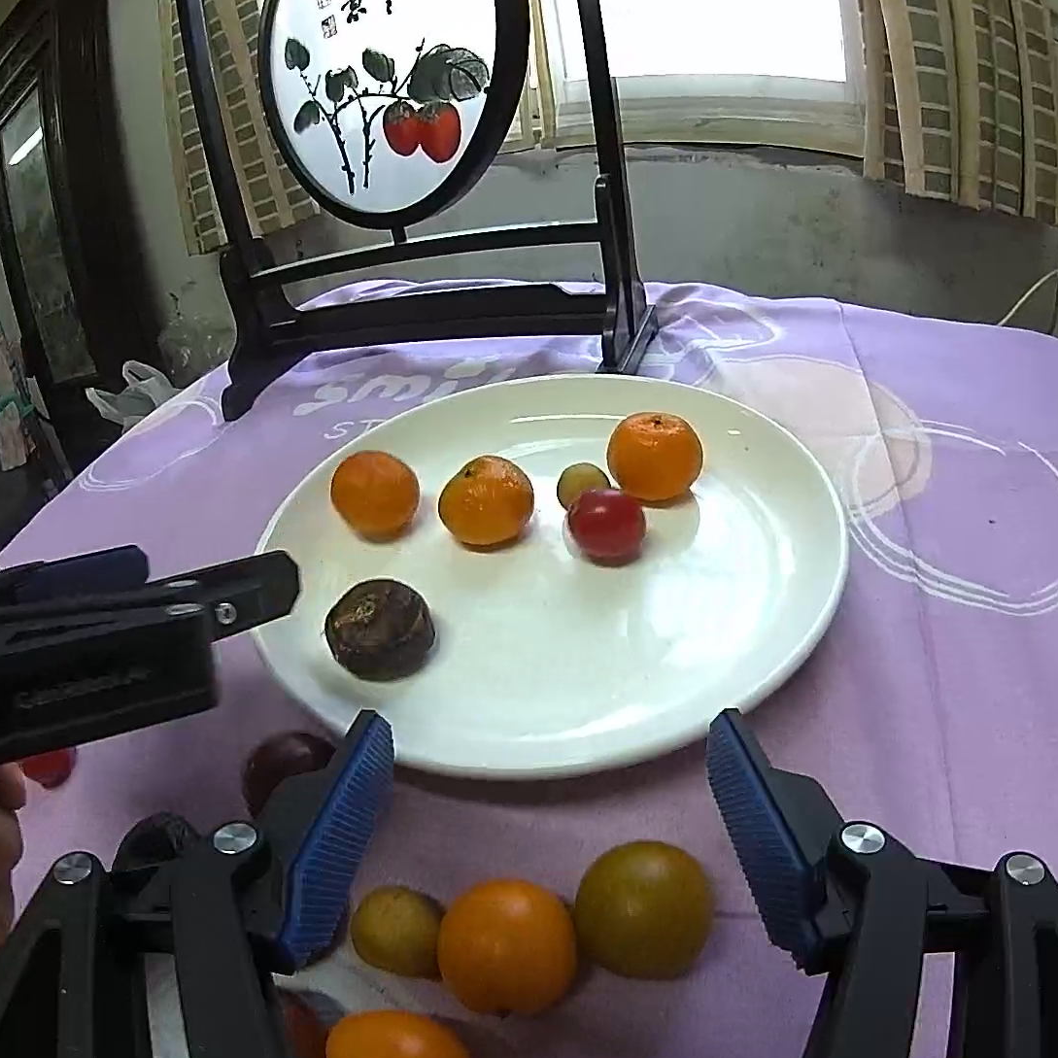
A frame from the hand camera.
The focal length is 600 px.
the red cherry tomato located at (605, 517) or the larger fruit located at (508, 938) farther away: The red cherry tomato.
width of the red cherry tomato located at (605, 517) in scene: 3.1cm.
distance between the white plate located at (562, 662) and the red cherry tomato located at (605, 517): 6.0cm.
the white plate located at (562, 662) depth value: 22.1cm.
